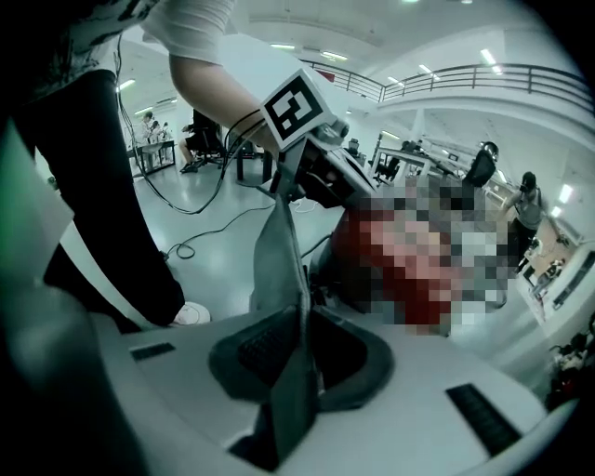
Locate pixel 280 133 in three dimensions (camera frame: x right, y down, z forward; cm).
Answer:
(-2.6, -11.5, 13.5)

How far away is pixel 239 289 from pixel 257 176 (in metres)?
1.732

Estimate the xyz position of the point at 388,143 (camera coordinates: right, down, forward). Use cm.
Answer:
(468.7, -511.3, 621.3)

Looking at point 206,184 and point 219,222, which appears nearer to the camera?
point 219,222

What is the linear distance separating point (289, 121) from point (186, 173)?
2.636 meters

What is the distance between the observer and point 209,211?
966 millimetres

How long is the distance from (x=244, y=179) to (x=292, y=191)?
5.712ft

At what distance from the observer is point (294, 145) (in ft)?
0.454

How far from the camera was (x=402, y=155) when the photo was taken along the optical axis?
1.569 m

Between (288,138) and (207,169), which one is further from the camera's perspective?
(207,169)

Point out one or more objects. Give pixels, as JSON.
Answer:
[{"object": "dust bag", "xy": [280, 261]}]

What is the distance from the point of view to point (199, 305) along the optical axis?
0.405 m

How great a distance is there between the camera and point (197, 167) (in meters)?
1.850

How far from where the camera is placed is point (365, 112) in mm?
4580

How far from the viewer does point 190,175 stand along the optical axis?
1.699m

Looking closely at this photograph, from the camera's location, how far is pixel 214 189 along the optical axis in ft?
4.373

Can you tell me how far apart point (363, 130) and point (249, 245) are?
25.203 ft

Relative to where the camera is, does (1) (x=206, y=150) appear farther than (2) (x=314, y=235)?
Yes
